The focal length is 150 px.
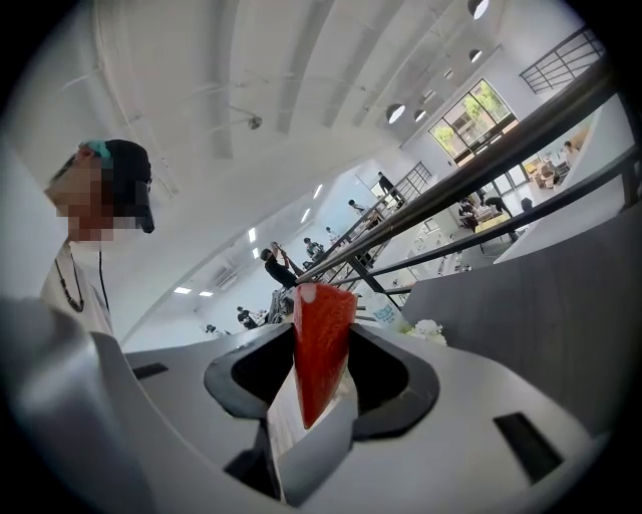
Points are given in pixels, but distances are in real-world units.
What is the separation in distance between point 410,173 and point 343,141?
2868mm

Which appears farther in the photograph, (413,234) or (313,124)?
(413,234)

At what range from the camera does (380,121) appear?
4335 millimetres

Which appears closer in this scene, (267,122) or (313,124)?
(267,122)

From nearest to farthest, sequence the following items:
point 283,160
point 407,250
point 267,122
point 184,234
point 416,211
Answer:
point 416,211
point 184,234
point 267,122
point 283,160
point 407,250

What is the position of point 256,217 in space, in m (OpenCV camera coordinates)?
(-1.171, -0.644, 2.593)

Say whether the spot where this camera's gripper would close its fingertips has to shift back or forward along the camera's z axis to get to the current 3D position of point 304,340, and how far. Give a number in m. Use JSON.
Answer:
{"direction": "back", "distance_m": 0.026}

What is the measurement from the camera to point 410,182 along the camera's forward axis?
4679 mm

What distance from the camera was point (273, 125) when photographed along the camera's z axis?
247.7 cm

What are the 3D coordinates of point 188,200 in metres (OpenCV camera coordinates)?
(-2.245, -0.889, 2.009)

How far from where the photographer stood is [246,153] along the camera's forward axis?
252.7cm

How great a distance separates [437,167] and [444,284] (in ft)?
23.34

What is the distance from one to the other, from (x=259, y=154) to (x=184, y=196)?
165.5 cm

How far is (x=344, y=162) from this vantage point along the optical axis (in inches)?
148.13

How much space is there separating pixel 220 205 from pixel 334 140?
3.43 meters

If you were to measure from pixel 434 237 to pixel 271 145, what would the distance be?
5150 millimetres

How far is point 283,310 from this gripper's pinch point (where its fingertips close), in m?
2.11

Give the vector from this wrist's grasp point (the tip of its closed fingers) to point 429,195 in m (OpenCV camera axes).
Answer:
(0.365, -0.243, 0.315)

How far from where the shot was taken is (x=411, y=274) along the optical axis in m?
3.64

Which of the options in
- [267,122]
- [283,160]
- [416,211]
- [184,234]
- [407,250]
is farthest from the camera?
[407,250]

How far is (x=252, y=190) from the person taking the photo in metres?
2.61

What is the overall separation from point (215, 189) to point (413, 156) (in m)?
7.06

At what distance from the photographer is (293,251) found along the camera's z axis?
5943 millimetres

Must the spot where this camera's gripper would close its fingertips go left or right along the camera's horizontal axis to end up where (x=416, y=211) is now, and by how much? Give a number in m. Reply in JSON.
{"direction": "right", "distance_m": 0.349}

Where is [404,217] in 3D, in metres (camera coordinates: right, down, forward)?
(0.319, -0.136, 0.531)

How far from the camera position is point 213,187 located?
2.24 m
